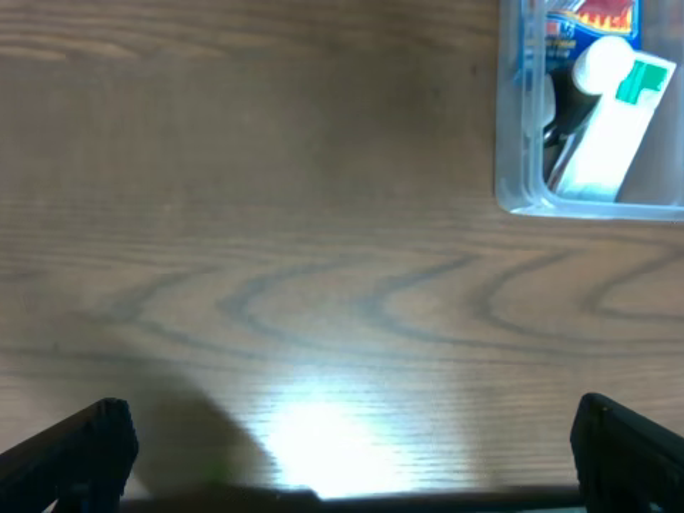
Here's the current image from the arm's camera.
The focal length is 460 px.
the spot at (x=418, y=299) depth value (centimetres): 39.4
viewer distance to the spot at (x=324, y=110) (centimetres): 39.8
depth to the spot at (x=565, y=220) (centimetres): 40.0
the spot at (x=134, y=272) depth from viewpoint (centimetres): 38.8
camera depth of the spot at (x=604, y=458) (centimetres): 8.4
